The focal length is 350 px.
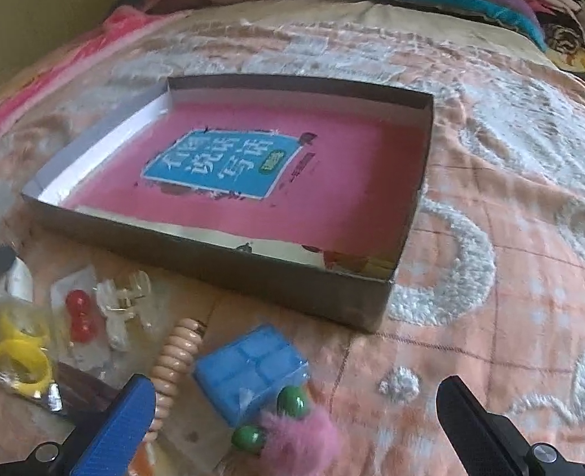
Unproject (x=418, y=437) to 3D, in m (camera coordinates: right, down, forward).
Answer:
(0.057, 0.088, 0.129)

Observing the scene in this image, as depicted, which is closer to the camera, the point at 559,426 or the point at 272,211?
the point at 559,426

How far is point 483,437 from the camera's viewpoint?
0.069 m

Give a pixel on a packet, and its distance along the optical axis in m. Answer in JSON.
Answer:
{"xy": [81, 317], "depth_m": 0.171}

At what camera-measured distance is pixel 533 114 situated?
1.146 feet

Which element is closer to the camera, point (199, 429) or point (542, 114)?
point (199, 429)

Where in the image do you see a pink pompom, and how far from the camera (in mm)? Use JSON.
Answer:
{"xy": [302, 443], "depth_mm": 113}

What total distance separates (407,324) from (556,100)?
49.3cm

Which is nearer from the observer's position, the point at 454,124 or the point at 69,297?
the point at 69,297

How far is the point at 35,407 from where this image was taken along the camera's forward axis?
0.487 feet

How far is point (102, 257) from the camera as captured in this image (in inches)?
8.55

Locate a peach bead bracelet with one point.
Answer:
(176,365)

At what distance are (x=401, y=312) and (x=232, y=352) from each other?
0.297 feet

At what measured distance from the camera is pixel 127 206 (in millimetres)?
251

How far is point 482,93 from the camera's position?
0.384 metres

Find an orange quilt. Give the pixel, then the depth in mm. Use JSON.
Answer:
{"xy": [554, 308], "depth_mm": 162}

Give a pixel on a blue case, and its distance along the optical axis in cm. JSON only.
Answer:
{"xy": [250, 370], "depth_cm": 13.4}

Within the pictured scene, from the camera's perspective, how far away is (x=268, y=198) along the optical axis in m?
0.239

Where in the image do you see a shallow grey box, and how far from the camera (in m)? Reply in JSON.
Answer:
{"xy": [243, 265], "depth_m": 0.164}

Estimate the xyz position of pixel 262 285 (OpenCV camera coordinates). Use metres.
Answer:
(-0.015, 0.024, 0.173)

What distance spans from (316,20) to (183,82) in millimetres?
513

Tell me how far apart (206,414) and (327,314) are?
0.255ft

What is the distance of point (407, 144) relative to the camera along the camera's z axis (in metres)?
0.280
